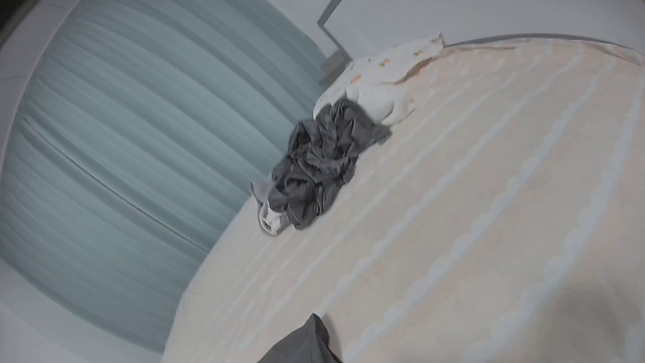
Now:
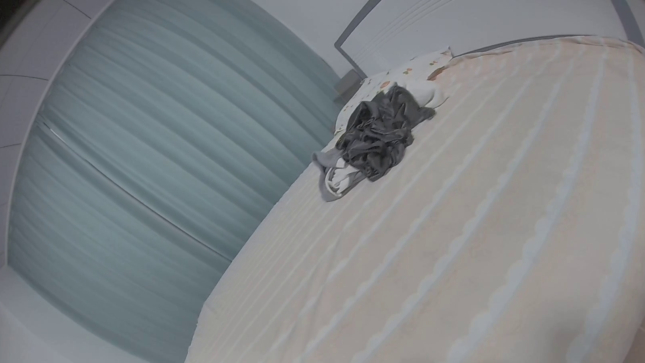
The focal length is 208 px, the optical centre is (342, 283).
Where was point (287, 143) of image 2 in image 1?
[266, 131]
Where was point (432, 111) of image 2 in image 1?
[386, 132]
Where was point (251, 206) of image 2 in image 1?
[227, 197]
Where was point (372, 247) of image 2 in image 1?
[266, 335]
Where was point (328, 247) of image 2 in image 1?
[248, 306]
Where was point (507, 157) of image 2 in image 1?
[418, 270]
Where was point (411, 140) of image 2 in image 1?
[350, 176]
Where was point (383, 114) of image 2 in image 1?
[323, 137]
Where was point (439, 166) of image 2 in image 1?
[349, 245]
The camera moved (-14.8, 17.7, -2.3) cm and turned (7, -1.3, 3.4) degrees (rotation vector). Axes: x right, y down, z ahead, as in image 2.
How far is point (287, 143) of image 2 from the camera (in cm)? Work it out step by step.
In image 1: (266, 131)
Lens distortion: too large to triangulate
Estimated depth ≈ 134.8 cm
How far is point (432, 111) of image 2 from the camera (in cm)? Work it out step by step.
In image 1: (386, 132)
Lens distortion: too large to triangulate
Estimated depth ≈ 40.9 cm
